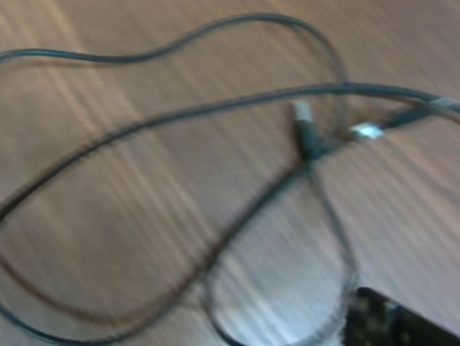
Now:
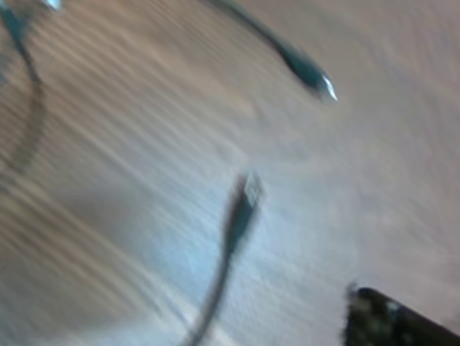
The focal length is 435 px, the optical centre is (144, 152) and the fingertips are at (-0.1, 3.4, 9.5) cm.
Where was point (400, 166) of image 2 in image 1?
out of view
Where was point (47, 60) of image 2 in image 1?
[334, 193]
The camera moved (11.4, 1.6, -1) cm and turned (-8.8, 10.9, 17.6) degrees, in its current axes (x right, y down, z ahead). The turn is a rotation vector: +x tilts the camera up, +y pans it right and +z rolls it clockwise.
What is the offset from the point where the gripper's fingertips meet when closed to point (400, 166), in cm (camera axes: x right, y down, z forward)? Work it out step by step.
In image 1: out of view, so can't triangulate
Depth ≈ 28.7 cm
Right of the camera ≈ 17.1 cm
Down from the camera ≈ 0.9 cm
From the fingertips = (right, down, depth) − fingertips = (17.1, 0.9, 28.7) − (-0.1, 3.4, 9.5) = (17.2, -2.5, 19.2) cm
Between the fingers? no
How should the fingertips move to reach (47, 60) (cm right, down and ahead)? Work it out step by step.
In image 1: (334, 193)
Lens distortion: small
Without the rotation = (334, 193) rotated by (8.8, -10.9, -17.6) degrees = (237, 82)
Shift in x = 237 − 47 = 190 px
Pixels from centre = 237 − 144 = 93 px
Depth = (focal length × move right − pixels from centre × move ahead) / shift = (435 × 11.4 − 93 × (-1)) / 190 = (4959 − (-93)) / 190 = 5052 / 190 = 26.6 cm
Right of the camera = (x − centre x) × depth / focal length = (47 − 144) × 26.6 / 435 = -5.9 cm
Down from the camera = (y − centre y) × depth / focal length = (60 − 152) × 26.6 / 435 = -5.6 cm
From the fingertips = (right, down, depth) − fingertips = (-5.9, -5.6, 26.6) − (-0.1, 3.4, 9.5) = (-5.8, -9.0, 17.1) cm
Between the fingers? no
